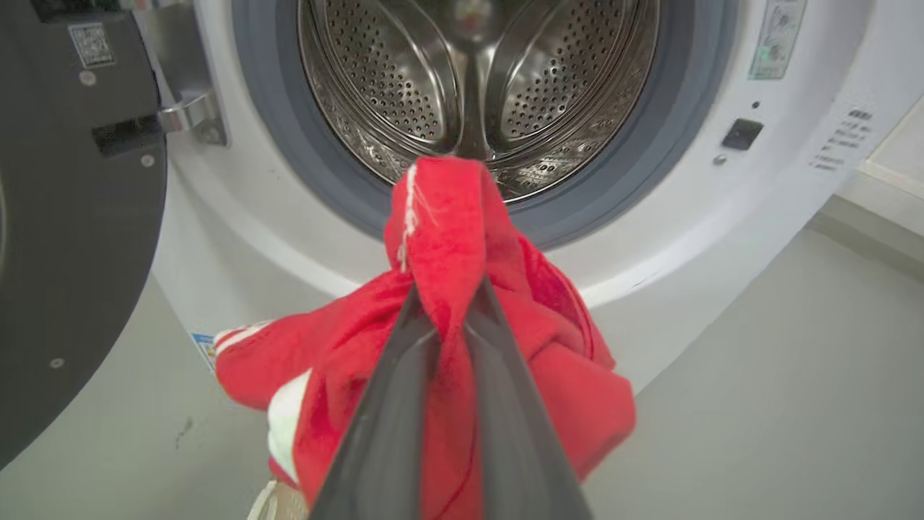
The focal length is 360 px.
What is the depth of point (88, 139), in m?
0.198
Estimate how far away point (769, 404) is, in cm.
65.0
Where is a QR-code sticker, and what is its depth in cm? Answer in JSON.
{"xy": [92, 45], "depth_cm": 18.2}
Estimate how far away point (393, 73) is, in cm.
61.6
